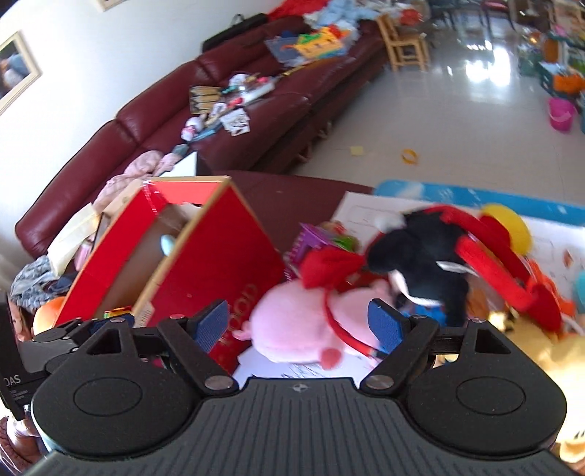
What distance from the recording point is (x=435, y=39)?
2.542 metres

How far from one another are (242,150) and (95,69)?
1.261 meters

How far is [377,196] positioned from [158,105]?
1.521 metres

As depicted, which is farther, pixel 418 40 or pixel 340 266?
pixel 418 40

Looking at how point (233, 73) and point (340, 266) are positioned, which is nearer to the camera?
point (340, 266)

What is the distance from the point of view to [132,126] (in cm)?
131.1

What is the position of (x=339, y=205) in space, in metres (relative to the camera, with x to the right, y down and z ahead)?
(0.090, -0.072, 0.617)

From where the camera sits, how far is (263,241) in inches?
18.10

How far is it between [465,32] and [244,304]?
4.466m

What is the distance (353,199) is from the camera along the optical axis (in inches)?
22.01

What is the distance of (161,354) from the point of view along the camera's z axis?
0.254 ft

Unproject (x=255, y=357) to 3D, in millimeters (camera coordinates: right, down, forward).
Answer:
(-72, 195, 411)

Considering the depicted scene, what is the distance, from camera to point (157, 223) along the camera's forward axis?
522 mm

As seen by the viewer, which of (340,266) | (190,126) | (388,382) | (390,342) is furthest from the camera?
(190,126)

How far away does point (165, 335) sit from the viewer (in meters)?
0.075

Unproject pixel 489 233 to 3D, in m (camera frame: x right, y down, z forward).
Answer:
(0.227, -0.004, 0.270)

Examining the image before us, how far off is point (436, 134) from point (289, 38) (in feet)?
4.645

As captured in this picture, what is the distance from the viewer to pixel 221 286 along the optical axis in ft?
1.286

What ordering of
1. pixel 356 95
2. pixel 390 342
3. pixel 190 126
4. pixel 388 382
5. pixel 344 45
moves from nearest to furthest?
pixel 388 382, pixel 390 342, pixel 190 126, pixel 344 45, pixel 356 95

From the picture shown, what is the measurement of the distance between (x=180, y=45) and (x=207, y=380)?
2226 millimetres

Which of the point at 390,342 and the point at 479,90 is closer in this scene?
the point at 390,342

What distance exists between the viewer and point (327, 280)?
335 millimetres

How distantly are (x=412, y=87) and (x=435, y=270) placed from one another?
214.3 centimetres
